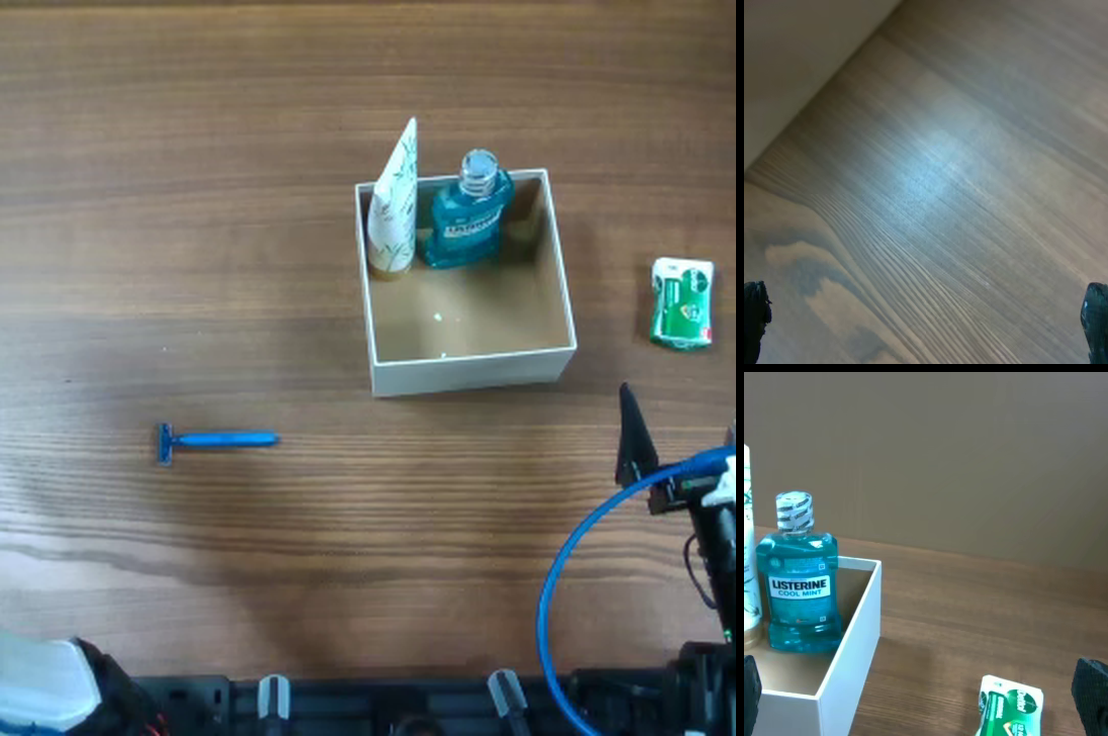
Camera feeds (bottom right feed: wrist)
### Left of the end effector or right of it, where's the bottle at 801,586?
left

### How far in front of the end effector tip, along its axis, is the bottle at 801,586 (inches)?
8.1 inches

